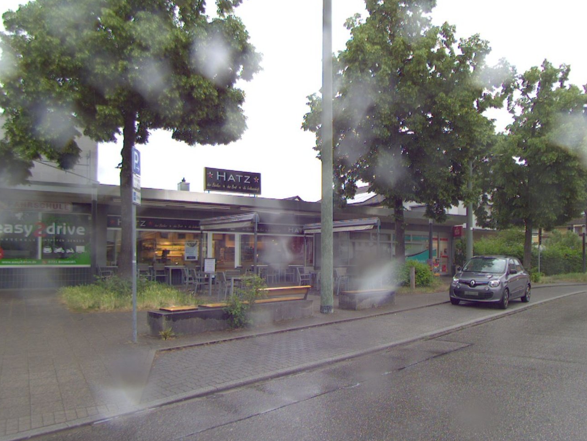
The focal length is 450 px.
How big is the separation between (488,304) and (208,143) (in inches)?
399

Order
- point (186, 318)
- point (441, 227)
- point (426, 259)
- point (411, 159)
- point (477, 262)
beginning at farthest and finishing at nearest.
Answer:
point (441, 227) > point (426, 259) > point (411, 159) > point (477, 262) > point (186, 318)

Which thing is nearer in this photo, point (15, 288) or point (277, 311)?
point (277, 311)

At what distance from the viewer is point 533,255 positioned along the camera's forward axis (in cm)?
3287

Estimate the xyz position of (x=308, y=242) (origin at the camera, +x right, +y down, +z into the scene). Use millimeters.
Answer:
(815, 1149, 24669)

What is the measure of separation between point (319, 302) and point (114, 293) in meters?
5.75

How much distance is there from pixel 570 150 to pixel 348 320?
1824 centimetres

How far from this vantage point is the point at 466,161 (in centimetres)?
2250

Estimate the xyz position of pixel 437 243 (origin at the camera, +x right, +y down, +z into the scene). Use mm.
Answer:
(9888, 1513, 30681)

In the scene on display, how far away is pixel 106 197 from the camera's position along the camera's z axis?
1822cm

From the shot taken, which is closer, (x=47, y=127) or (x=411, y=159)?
(x=47, y=127)

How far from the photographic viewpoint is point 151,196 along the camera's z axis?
736 inches

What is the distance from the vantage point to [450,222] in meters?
30.1

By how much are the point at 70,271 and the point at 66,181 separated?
357 cm

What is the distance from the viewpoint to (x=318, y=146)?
11.8m

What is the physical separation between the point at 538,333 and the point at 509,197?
725 inches

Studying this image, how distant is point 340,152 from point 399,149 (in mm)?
2584

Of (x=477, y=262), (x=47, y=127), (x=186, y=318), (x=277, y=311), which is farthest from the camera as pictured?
(x=477, y=262)

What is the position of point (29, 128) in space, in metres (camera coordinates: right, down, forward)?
(-6.59, -2.18, 11.42)

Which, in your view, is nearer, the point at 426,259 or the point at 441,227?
the point at 426,259

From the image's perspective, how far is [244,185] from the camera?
21.0m

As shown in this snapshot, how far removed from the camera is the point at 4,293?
14.2 metres

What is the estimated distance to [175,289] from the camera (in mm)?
15021
